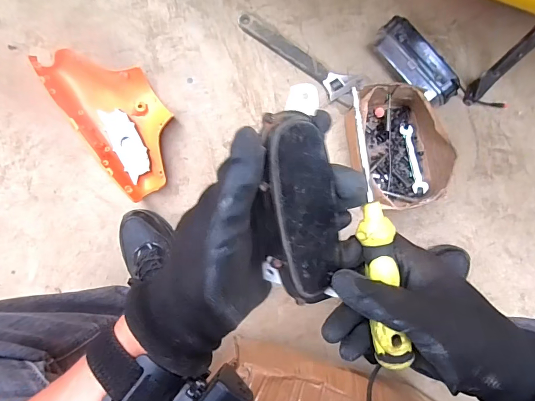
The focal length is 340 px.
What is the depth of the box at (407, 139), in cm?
64.5
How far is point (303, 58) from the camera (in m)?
0.677
